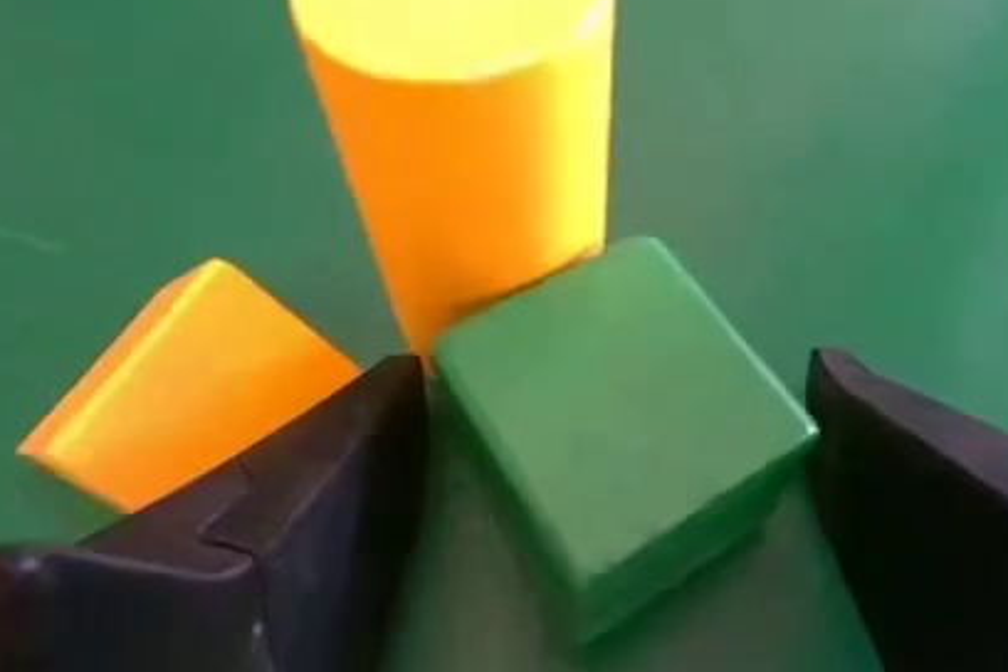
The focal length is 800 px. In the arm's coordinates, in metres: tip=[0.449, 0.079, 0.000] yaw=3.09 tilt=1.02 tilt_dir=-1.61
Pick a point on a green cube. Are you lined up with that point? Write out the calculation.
Green cube: pixel (616, 431)
Spot straight below the gripper: (623, 383)
Error right in the picture ≈ -0.003 m
Error up in the picture ≈ -0.019 m
Picture right, in the arm's axes = (cos(yaw), sin(yaw)) = (cos(3.09), sin(3.09)) = (-0.999, 0.052)
Picture up, in the arm's axes = (-sin(yaw), cos(yaw)) = (-0.052, -0.999)
Move = error right * picture right + error up * picture up = -0.003 * (-0.999, 0.052) + (-0.019) * (-0.052, -0.999) = (0.004, 0.019) m
Target = tip + move = (0.449, 0.079) + (0.004, 0.019) = (0.453, 0.098) m
Length of the move = sqrt(0.004^2 + 0.019^2) = 0.019 m
Lined up (within 0.02 m)? 0.019 < 0.02, so yes
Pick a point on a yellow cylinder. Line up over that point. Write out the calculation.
Yellow cylinder: pixel (460, 102)
Spot straight below the gripper: (623, 383)
Error right in the picture ≈ -0.016 m
Error up in the picture ≈ -0.006 m (measured in the arm's xy plane; from this camera angle, the point appears above the landing spot)
Picture right, in the arm's axes = (cos(yaw), sin(yaw)) = (cos(3.09), sin(3.09)) = (-0.999, 0.052)
Picture up, in the arm's axes = (-sin(yaw), cos(yaw)) = (-0.052, -0.999)
Move = error right * picture right + error up * picture up = -0.016 * (-0.999, 0.052) + (-0.006) * (-0.052, -0.999) = (0.016, 0.005) m
Target = tip + move = (0.449, 0.079) + (0.016, 0.005) = (0.465, 0.084) m
Length of the move = sqrt(0.016^2 + 0.005^2) = 0.017 m
Lined up before moving (within 0.02 m)? 0.017 < 0.02, so yes
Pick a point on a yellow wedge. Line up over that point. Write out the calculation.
Yellow wedge: pixel (181, 384)
Spot straight below the gripper: (623, 383)
Error right in the picture ≈ -0.053 m
Error up in the picture ≈ -0.009 m
Picture right, in the arm's axes = (cos(yaw), sin(yaw)) = (cos(3.09), sin(3.09)) = (-0.999, 0.052)
Picture up, in the arm's axes = (-sin(yaw), cos(yaw)) = (-0.052, -0.999)
Move = error right * picture right + error up * picture up = -0.053 * (-0.999, 0.052) + (-0.009) * (-0.052, -0.999) = (0.053, 0.006) m
Target = tip + move = (0.449, 0.079) + (0.053, 0.006) = (0.502, 0.085) m
Length of the move = sqrt(0.053^2 + 0.006^2) = 0.053 m
Lined up before moving (within 0.02 m)? 0.053 >= 0.02, so no
